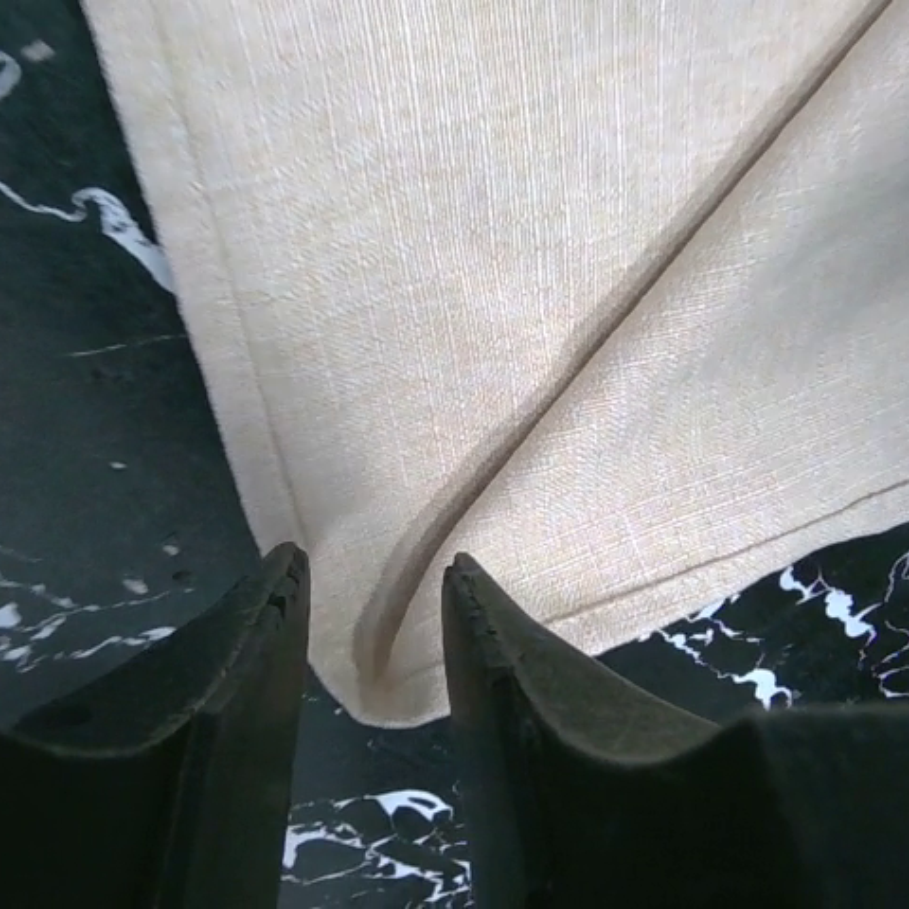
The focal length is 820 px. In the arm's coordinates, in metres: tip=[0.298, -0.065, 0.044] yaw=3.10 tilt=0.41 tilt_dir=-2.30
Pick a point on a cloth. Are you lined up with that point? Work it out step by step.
Cloth: pixel (680, 283)
Where the gripper would land: (341, 486)
Offset right in the image ≈ 0.068 m
Offset up in the image ≈ 0.039 m
Image right, in the arm's axes = (cos(yaw), sin(yaw)) = (cos(3.10), sin(3.10)) = (-0.999, 0.042)
Image up, in the arm's axes = (-sin(yaw), cos(yaw)) = (-0.042, -0.999)
Move = offset right * image right + offset up * image up = 0.068 * (-0.999, 0.042) + 0.039 * (-0.042, -0.999) = (-0.070, -0.036) m
Target = tip + move = (0.298, -0.065) + (-0.070, -0.036) = (0.228, -0.101) m
Length of the move = sqrt((-0.070)^2 + (-0.036)^2) = 0.079 m
Lined up (within 0.02 m)? 0.079 >= 0.02, so no
